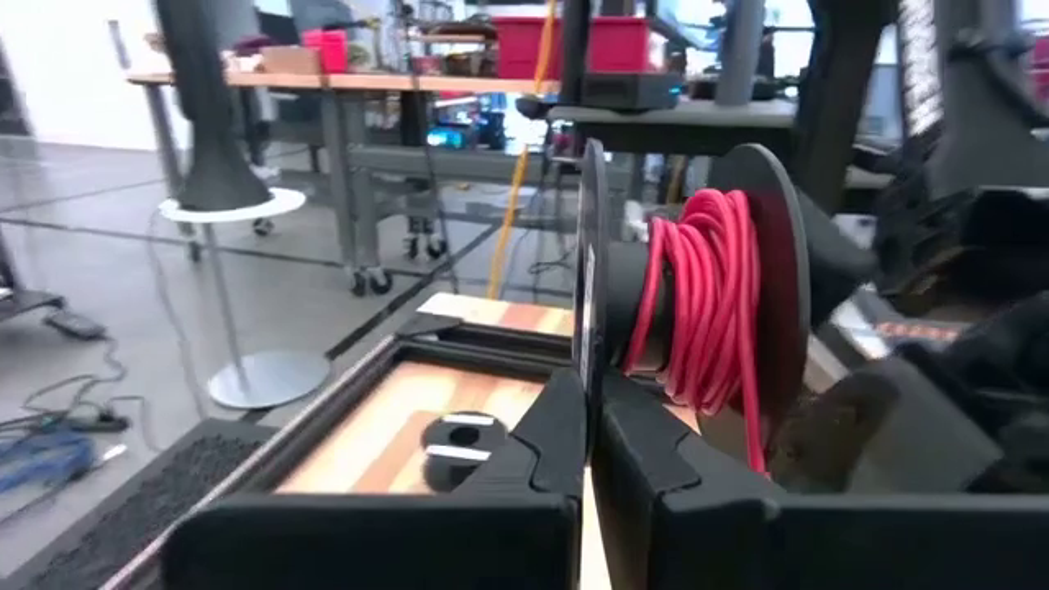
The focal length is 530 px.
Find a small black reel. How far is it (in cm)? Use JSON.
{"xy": [464, 435], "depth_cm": 42.0}
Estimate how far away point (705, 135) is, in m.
0.784
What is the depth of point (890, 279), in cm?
22.9
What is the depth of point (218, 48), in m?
1.474
